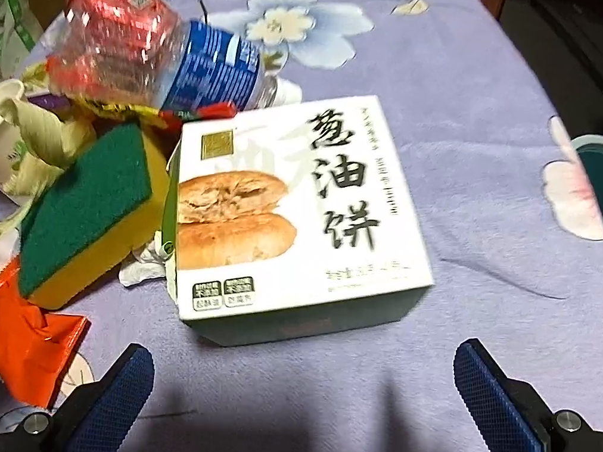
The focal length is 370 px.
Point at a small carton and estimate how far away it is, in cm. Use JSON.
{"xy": [297, 226], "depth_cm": 13.9}
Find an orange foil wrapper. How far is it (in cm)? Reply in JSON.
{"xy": [26, 344], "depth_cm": 16.1}
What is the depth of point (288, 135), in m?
0.156
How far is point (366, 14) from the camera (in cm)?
30.8
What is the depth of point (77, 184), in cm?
18.1
